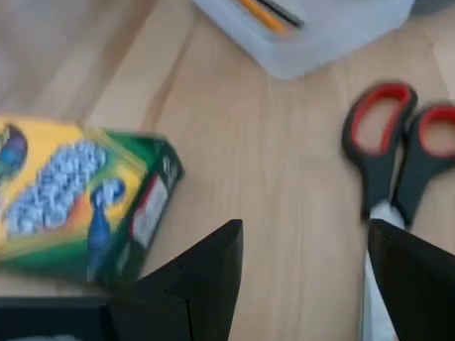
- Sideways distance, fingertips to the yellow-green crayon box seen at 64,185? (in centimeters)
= left 10.5
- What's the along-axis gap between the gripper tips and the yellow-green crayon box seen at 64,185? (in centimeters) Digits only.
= 3.6
